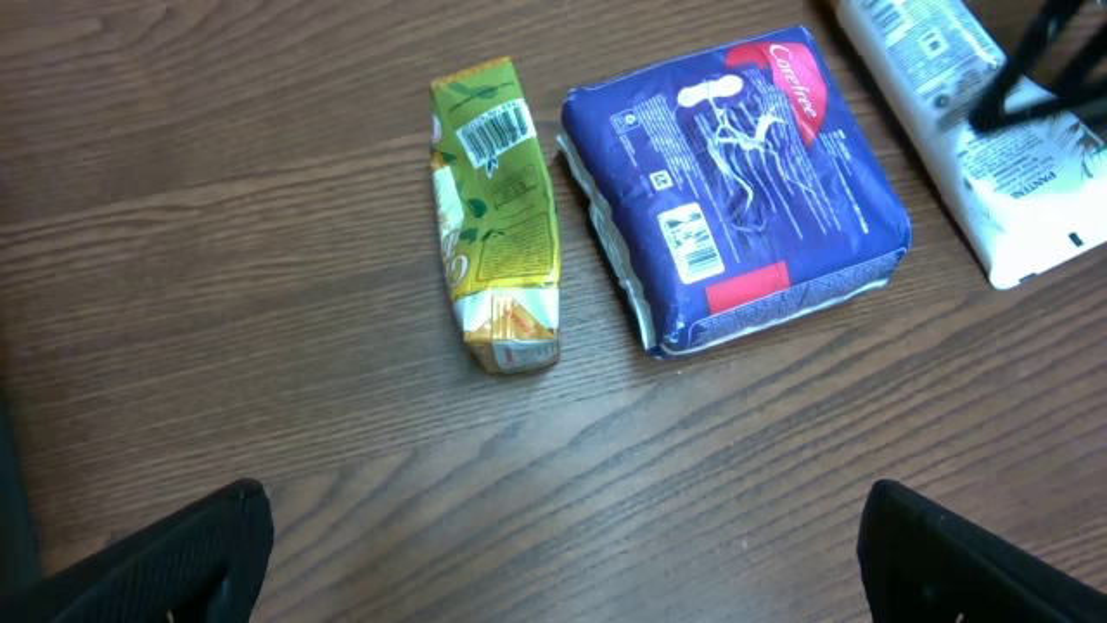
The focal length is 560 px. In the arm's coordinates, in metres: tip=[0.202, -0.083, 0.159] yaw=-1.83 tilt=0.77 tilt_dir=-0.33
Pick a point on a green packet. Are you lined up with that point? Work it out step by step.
Green packet: pixel (493, 191)
Spot straight below the gripper: (529, 499)
Offset right in the picture ≈ -0.019 m
Offset up in the picture ≈ 0.124 m
Picture right, in the arm's axes = (cos(yaw), sin(yaw)) = (cos(-1.83), sin(-1.83)) = (-0.256, -0.967)
Picture up, in the arm's axes = (-sin(yaw), cos(yaw)) = (0.967, -0.256)
Move = offset right × picture right + offset up × picture up = -0.019 × (-0.256, -0.967) + 0.124 × (0.967, -0.256) = (0.125, -0.013) m
Target = tip + move = (0.202, -0.083) + (0.125, -0.013) = (0.327, -0.096) m
Length of the move = √(0.125² + (-0.013)²) = 0.126 m
Lined up (within 0.02 m)? 0.126 ≥ 0.02, so no
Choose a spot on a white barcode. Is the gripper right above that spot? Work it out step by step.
White barcode: pixel (685, 231)
Spot straight below the gripper: (529, 499)
Offset right in the picture ≈ 0.063 m
Offset up in the picture ≈ 0.108 m
Picture right, in the arm's axes = (cos(yaw), sin(yaw)) = (cos(-1.83), sin(-1.83)) = (-0.256, -0.967)
Picture up, in the arm's axes = (-sin(yaw), cos(yaw)) = (0.967, -0.256)
Move = offset right × picture right + offset up × picture up = 0.063 × (-0.256, -0.967) + 0.108 × (0.967, -0.256) = (0.088, -0.089) m
Target = tip + move = (0.202, -0.083) + (0.088, -0.089) = (0.290, -0.172) m
Length of the move = √(0.088² + (-0.089)²) = 0.125 m
Lined up (within 0.02 m)? 0.125 ≥ 0.02, so no
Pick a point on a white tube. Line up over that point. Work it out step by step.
White tube: pixel (1021, 179)
Spot straight below the gripper: (529, 499)
Offset right in the picture ≈ 0.247 m
Offset up in the picture ≈ 0.156 m
Picture right, in the arm's axes = (cos(yaw), sin(yaw)) = (cos(-1.83), sin(-1.83)) = (-0.256, -0.967)
Picture up, in the arm's axes = (-sin(yaw), cos(yaw)) = (0.967, -0.256)
Move = offset right × picture right + offset up × picture up = 0.247 × (-0.256, -0.967) + 0.156 × (0.967, -0.256) = (0.088, -0.279) m
Target = tip + move = (0.202, -0.083) + (0.088, -0.279) = (0.290, -0.362) m
Length of the move = √(0.088² + (-0.279)²) = 0.293 m
Lined up before moving (within 0.02 m)? 0.293 ≥ 0.02, so no
